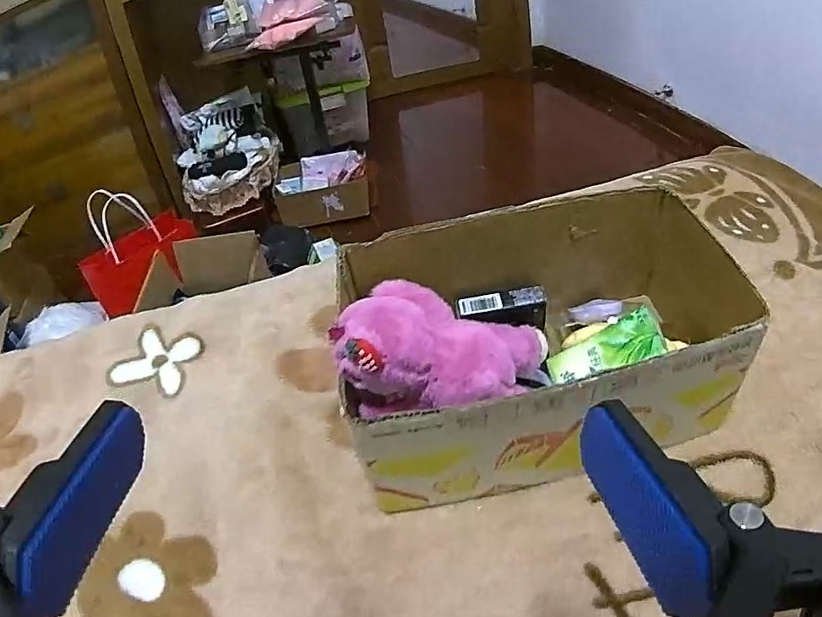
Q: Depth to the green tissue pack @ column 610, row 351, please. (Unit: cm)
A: 27.4 centimeters
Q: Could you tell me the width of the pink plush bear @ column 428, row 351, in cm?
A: 6.2 centimeters
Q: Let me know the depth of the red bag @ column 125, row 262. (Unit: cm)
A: 86.1 centimeters
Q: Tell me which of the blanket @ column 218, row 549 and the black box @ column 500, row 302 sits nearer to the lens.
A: the blanket
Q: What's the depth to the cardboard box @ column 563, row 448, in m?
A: 0.262 meters
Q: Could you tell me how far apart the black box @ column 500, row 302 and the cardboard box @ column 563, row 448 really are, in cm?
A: 12.1 centimeters
